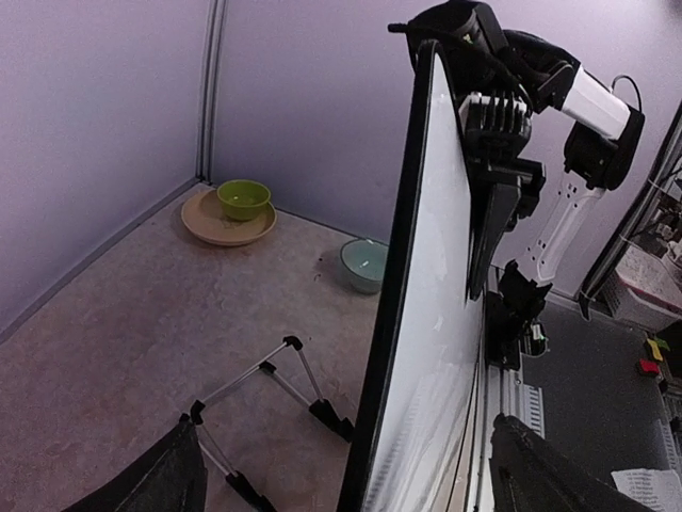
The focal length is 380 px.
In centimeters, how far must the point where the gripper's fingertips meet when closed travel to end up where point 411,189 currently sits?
7.3

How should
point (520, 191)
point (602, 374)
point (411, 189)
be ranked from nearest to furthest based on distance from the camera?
point (411, 189) < point (520, 191) < point (602, 374)

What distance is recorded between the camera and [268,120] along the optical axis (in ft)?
2.71

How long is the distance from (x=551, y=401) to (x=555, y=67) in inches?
21.38

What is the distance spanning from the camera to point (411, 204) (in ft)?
0.34

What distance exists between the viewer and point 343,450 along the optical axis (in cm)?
44.1

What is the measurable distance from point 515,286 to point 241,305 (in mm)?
463

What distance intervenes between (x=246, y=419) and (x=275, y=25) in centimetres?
74.9

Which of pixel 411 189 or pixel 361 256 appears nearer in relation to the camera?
pixel 411 189

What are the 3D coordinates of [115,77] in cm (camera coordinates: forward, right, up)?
(52.3, -39.5, 31.2)

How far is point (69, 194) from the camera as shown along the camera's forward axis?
525mm

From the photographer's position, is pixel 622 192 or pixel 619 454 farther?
pixel 622 192

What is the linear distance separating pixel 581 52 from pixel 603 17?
9.3 centimetres

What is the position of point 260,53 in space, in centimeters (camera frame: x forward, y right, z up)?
(74.0, -18.1, 44.9)

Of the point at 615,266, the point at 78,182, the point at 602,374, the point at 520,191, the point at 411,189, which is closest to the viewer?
the point at 411,189

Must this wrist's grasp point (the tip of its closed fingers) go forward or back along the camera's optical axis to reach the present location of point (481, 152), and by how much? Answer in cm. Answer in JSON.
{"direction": "forward", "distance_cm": 12.2}

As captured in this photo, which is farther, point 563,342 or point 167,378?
point 563,342

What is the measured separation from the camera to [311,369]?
1.751ft

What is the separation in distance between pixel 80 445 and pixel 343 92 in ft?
2.54

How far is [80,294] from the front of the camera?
52.5cm

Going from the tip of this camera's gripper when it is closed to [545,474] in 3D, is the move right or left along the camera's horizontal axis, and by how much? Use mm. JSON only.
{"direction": "right", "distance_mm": 42}

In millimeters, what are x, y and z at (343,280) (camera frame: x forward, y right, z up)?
(708, 3, -43)

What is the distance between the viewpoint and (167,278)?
606 millimetres

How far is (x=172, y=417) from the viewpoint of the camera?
1.375ft

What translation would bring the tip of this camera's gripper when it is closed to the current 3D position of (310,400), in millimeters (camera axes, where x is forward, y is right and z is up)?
(397, -44, -146)

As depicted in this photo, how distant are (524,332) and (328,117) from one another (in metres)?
0.60

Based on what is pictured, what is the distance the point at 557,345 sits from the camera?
2.220 ft
